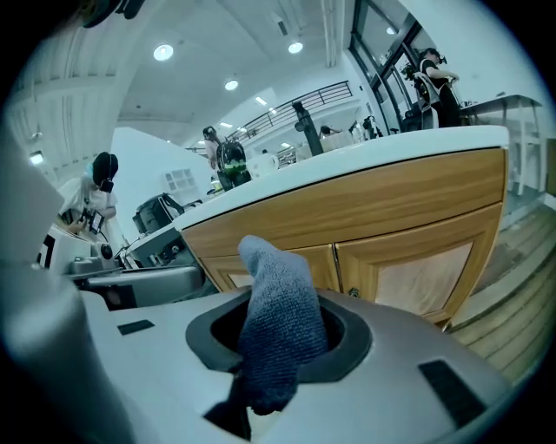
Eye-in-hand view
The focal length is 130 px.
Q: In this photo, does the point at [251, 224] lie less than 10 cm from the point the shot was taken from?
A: Nope
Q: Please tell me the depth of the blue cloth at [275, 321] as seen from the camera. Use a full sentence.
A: From where the picture was taken, the blue cloth at [275, 321] is about 5.4 cm away.
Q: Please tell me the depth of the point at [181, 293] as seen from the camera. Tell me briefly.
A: The point at [181, 293] sits 9.2 cm from the camera.
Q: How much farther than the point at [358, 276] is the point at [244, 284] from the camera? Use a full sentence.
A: The extra depth of the point at [244, 284] over the point at [358, 276] is 10.3 cm.
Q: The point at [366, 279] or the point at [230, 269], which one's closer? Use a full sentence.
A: The nearer to the camera, of the point at [230, 269] and the point at [366, 279], is the point at [366, 279].
